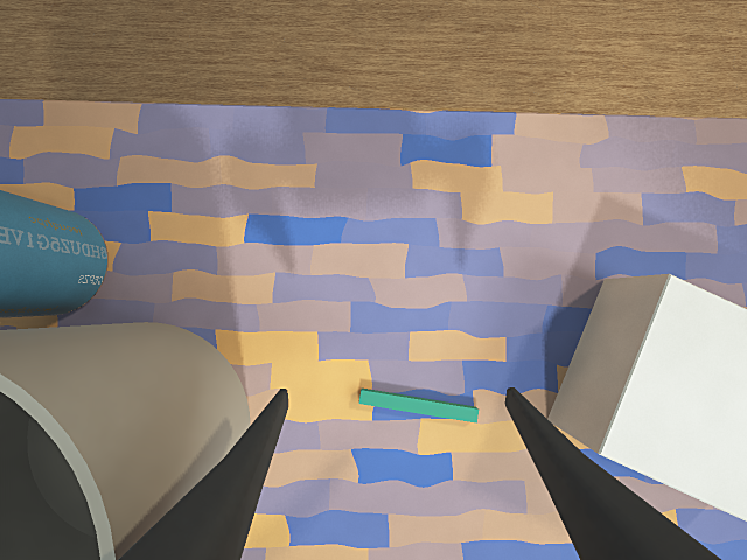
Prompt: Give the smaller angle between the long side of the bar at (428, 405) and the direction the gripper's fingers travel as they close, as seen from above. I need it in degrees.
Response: 10

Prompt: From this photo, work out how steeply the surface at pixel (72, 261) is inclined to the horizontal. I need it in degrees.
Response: 90

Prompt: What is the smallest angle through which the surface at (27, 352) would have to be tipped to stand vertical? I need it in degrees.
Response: 2

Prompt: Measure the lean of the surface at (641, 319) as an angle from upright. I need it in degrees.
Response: 0

